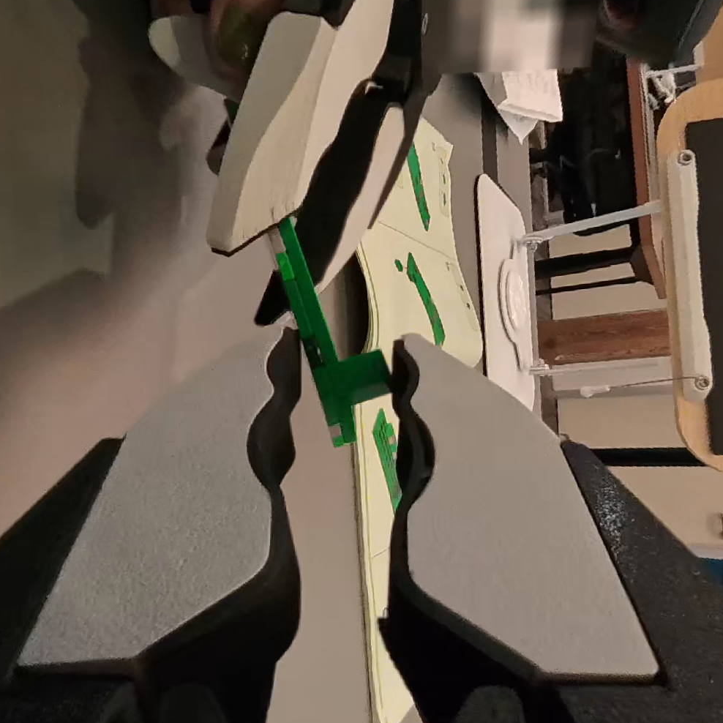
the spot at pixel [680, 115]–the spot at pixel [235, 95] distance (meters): 0.510
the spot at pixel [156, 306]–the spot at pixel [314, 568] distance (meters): 0.147
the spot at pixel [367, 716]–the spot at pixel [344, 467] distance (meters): 0.135
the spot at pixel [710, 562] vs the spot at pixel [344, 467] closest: spot at pixel [344, 467]
